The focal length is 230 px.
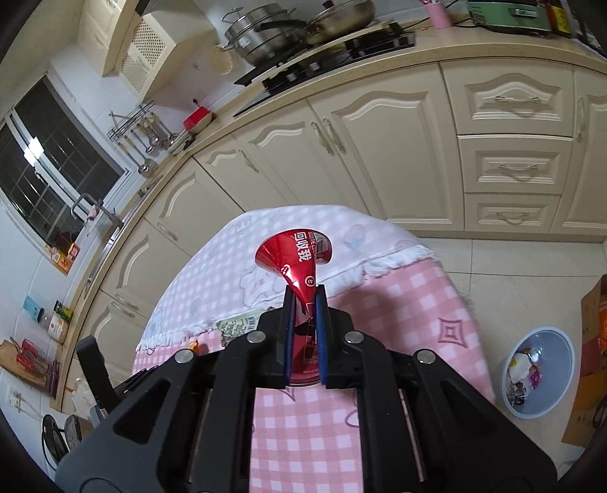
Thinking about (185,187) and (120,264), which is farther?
(185,187)

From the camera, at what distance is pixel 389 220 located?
0.973 metres

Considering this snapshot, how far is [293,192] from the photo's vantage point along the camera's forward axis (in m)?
1.092

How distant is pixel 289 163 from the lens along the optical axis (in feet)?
3.030

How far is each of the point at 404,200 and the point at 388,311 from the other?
0.739 m

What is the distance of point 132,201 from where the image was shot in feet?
4.319

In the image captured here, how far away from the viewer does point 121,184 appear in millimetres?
1286

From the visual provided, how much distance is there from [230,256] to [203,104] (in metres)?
1.705

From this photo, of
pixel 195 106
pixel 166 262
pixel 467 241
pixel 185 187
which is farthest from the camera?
pixel 195 106

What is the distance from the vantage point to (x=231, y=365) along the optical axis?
0.211 ft

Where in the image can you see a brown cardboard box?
(594, 341)

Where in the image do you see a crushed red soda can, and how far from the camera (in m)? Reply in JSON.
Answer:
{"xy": [299, 261], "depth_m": 0.121}

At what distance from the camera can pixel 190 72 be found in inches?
50.07

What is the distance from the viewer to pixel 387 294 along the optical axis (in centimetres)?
20.0

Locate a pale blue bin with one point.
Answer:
[565,352]

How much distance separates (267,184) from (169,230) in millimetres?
568

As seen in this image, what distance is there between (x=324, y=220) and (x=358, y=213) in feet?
0.151

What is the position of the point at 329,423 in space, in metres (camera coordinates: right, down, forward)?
(0.020, 0.160, 0.148)

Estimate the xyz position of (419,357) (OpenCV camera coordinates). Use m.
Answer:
(0.040, 0.043, 0.066)

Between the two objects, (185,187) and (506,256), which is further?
(185,187)
